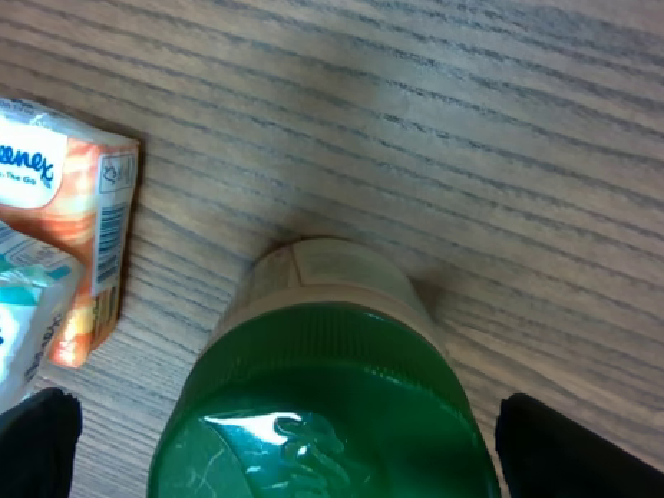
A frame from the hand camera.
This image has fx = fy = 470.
Input: Which is nearer in depth, the Kleenex pack at pixel (29, 174) or the surface at (261, 218)?
Output: the Kleenex pack at pixel (29, 174)
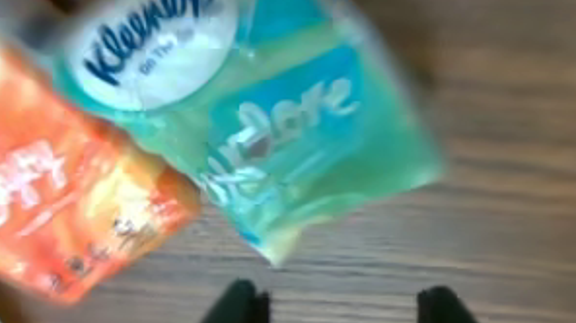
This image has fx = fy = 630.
Input: Which is nearer in depth, the green Kleenex pack at pixel (252, 88) or the surface at (57, 220)?
Output: the green Kleenex pack at pixel (252, 88)
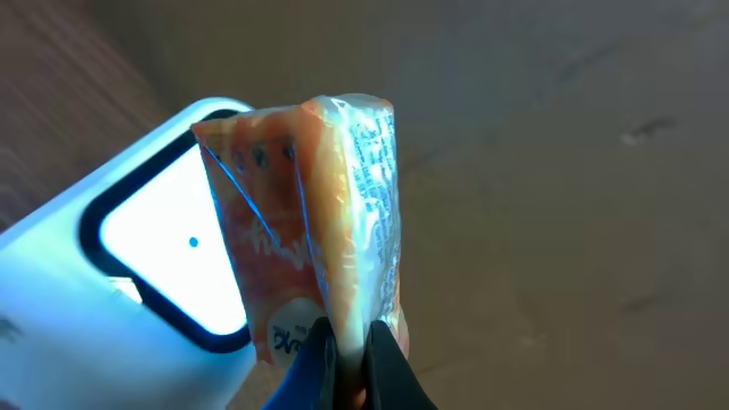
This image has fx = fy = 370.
Input: Which is nearer in depth, the crinkled orange plastic packet at pixel (330, 195) or the surface at (542, 173)?
Output: the crinkled orange plastic packet at pixel (330, 195)
